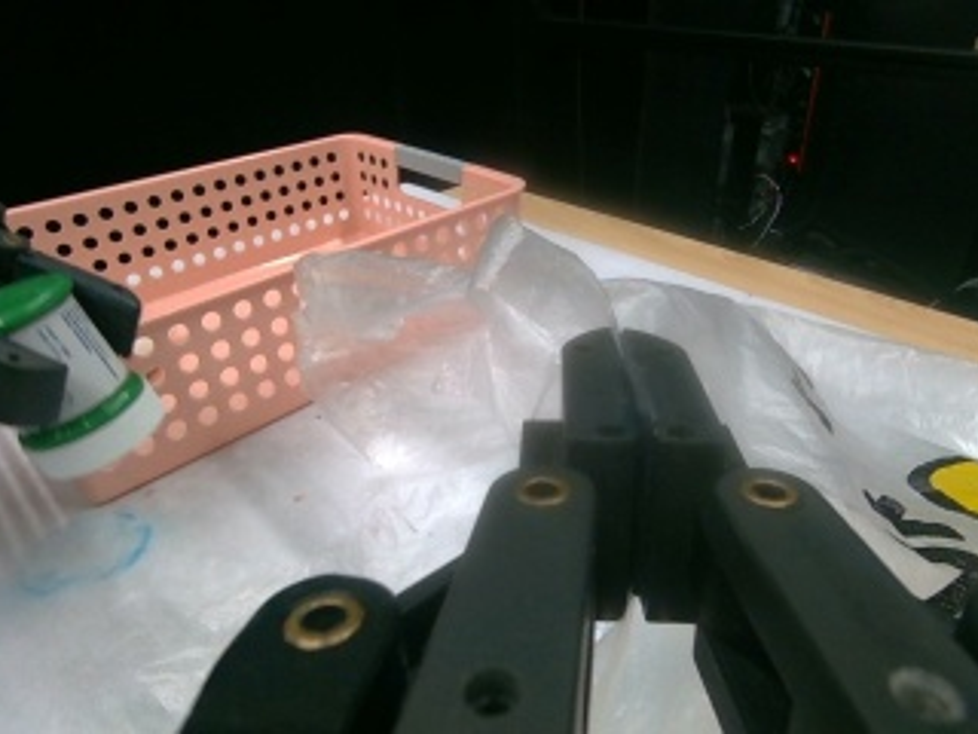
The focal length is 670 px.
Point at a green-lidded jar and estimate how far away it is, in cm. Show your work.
Location: (29, 313)
Opposite edges: (17, 282), (111, 460)
Size in pixels = sqrt((111 - 17)^2 + (460 - 282)^2) = 201 px
Real size ≈ 6.1 cm
Depth = focal length * real size / size in pixels = 670 * 6.1 / 201 = 20.3 cm
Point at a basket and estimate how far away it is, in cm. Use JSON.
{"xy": [200, 237], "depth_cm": 47.1}
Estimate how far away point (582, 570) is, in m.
0.061
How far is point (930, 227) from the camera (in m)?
1.593
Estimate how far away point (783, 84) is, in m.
1.829
